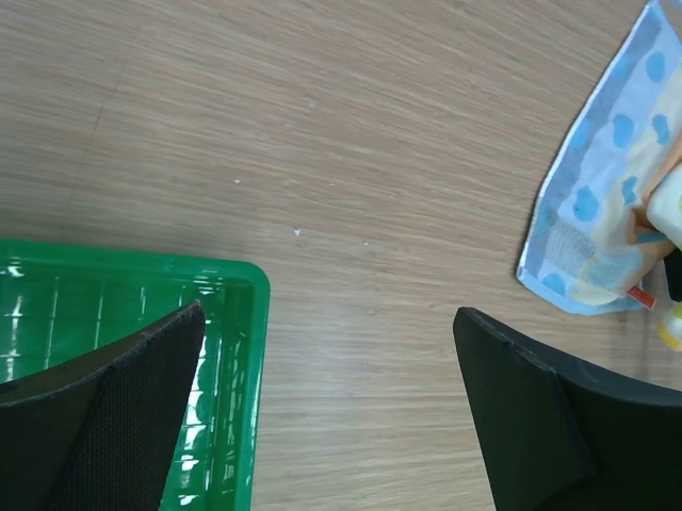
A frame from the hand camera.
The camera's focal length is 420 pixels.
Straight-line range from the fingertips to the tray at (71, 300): 220mm.
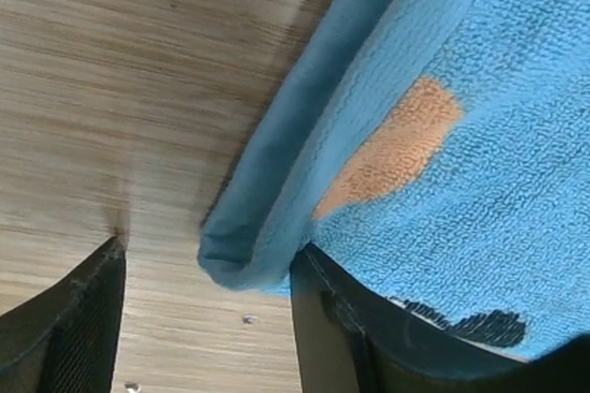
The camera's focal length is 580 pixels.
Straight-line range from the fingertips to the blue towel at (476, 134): 70mm.
